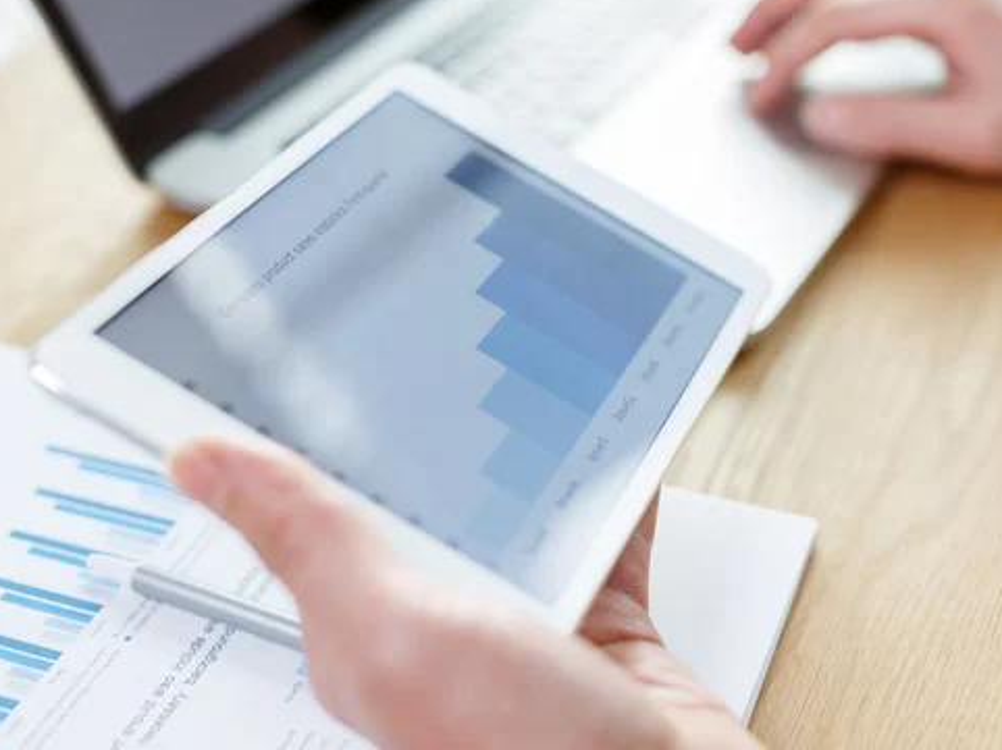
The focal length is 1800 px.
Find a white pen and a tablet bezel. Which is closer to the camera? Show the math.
White pen: at (202, 601), depth ≈ 61.8 cm
Tablet bezel: at (194, 414), depth ≈ 53.0 cm
Compare the depths: 53.0 < 61.8
Closer: tablet bezel
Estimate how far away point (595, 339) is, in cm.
61.4
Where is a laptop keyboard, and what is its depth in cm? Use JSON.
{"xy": [581, 32], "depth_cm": 93.6}
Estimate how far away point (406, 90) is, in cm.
65.1
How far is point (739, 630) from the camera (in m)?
0.61
